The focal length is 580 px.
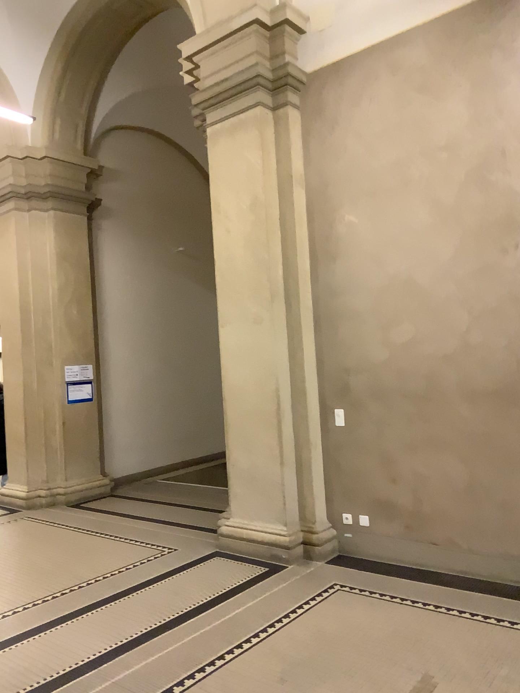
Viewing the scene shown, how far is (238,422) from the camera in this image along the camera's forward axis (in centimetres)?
497

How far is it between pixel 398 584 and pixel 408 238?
2598 mm

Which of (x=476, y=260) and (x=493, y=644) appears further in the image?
(x=476, y=260)

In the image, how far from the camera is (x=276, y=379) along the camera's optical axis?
498 centimetres

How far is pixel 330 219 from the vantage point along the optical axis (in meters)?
4.99

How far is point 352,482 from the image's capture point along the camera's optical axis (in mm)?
4895

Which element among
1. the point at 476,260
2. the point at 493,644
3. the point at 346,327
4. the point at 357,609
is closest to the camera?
the point at 493,644

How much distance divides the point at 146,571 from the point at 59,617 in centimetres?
87

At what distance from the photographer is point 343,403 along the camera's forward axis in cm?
494

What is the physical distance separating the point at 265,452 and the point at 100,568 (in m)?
1.66

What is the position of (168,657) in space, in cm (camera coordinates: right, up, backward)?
(-51, -180, -326)

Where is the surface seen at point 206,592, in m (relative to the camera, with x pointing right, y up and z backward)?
(-0.38, -1.82, -4.13)

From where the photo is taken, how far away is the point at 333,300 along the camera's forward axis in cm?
497

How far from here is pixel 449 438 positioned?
14.3ft

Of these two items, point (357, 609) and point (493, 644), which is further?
point (357, 609)

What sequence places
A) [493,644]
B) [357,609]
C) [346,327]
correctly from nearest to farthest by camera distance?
[493,644]
[357,609]
[346,327]

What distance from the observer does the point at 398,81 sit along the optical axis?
15.1ft

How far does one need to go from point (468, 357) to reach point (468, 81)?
6.66 feet

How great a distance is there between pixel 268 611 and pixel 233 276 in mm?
2630

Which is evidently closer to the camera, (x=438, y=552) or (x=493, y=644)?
(x=493, y=644)

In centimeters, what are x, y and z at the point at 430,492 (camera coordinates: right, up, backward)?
(133, -119, -446)

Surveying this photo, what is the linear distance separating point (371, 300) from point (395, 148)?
122 centimetres

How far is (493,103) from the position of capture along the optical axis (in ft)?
13.5
